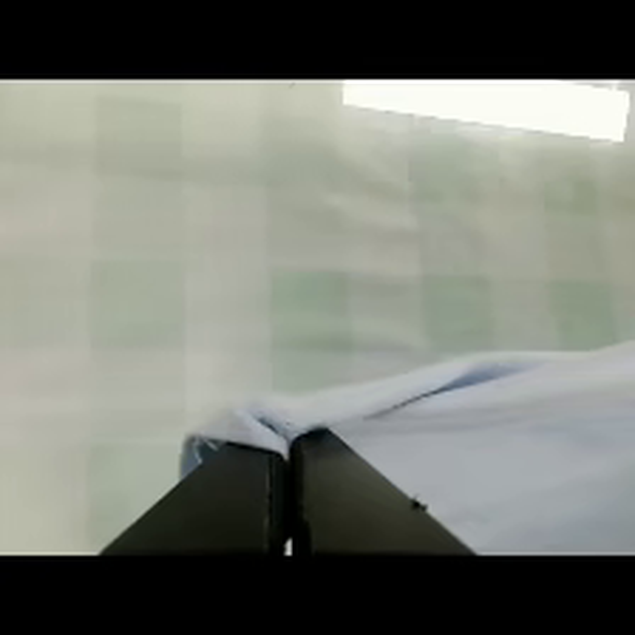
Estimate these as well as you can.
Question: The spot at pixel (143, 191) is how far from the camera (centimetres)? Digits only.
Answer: 31

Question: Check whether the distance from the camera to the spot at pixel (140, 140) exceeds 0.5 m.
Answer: No

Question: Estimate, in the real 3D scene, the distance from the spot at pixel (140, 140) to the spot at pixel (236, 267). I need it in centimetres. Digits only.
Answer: 7

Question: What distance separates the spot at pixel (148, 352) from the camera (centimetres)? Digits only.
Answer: 29

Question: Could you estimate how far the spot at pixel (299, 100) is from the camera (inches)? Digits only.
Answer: 14

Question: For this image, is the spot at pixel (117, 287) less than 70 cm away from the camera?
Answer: Yes

